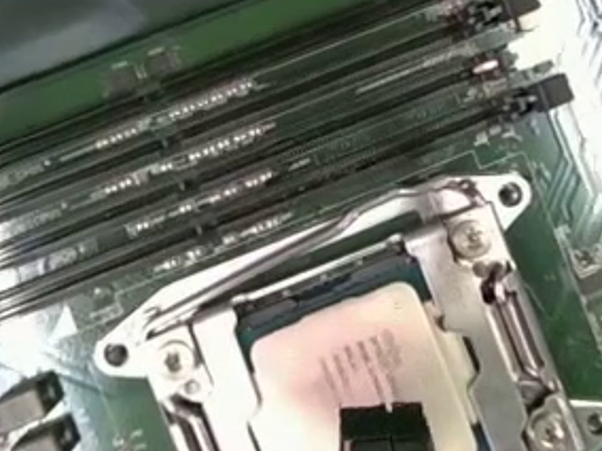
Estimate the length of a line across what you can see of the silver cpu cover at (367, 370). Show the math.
Physical size ≈ 8.2 cm
Opposite edges: (177, 444), (531, 308)
Size in pixels = √((531 - 177)² + (444 - 308)²) = 379 px
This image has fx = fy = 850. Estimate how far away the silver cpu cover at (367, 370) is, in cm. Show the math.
Distance = focal length · physical size / size in pixels = 850 · 8.2 / 379 = 18.4 cm
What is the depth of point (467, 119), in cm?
18.8
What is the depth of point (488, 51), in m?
0.18
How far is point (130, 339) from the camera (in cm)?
18.3
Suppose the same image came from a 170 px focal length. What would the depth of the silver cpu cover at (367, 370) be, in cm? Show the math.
Distance = focal length · physical size / size in pixels = 170 · 8.2 / 379 = 3.7 cm
